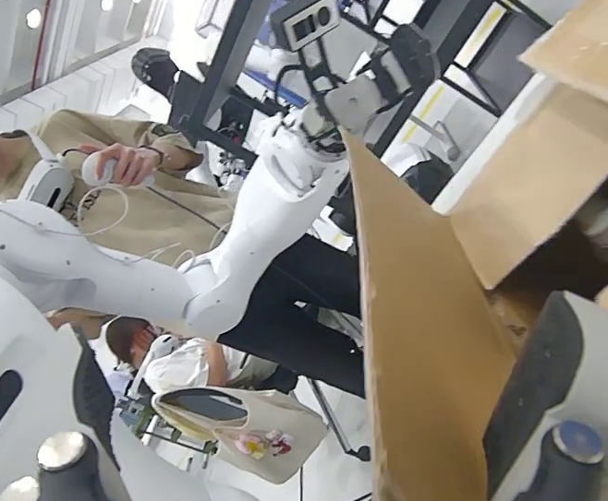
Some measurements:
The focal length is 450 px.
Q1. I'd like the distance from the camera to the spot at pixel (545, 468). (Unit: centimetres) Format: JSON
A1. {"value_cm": 6.7}

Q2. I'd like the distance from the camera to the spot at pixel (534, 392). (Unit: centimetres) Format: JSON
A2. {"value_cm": 8.3}

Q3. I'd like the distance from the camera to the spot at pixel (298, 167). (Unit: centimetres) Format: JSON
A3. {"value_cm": 55.6}

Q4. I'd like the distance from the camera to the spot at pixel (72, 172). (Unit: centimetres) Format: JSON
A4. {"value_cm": 96.6}

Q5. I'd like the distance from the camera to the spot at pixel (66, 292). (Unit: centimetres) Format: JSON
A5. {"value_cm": 58.2}

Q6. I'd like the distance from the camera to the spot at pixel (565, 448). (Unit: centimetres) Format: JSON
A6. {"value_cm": 6.8}

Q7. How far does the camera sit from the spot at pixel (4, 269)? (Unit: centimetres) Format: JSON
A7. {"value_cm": 51.7}

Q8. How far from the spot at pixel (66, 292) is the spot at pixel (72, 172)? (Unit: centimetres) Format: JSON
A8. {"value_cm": 47.8}

